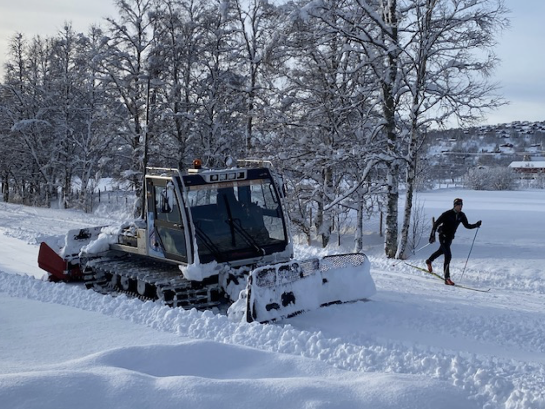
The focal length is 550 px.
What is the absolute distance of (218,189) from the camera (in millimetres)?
9354

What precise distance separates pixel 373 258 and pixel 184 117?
1388cm

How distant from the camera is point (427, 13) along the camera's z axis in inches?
642

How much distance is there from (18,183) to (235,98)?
27.6m

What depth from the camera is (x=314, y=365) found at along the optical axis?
5.23 meters

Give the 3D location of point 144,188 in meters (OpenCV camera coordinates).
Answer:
(-2.31, -0.30, 9.95)

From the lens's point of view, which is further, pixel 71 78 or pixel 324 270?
pixel 71 78

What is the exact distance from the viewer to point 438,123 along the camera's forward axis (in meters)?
17.3

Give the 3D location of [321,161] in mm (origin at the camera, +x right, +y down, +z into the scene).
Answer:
(1746, -1508, 19432)

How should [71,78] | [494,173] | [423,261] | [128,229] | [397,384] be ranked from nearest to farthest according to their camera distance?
[397,384], [128,229], [423,261], [71,78], [494,173]

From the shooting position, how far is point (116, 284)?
1080 cm

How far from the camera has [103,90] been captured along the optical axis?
94.5 feet

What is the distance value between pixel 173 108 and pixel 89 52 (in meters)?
5.56

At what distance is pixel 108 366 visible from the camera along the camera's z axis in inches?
196

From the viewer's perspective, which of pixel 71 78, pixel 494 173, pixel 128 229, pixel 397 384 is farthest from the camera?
pixel 494 173

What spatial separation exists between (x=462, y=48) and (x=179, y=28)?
1444cm

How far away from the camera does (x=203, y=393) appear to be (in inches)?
173

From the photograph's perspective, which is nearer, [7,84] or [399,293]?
[399,293]

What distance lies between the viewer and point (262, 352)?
561 cm

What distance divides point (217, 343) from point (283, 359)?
2.63ft

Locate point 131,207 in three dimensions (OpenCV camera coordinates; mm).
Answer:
(-7687, 164, 29960)

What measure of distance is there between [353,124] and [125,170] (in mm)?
13738
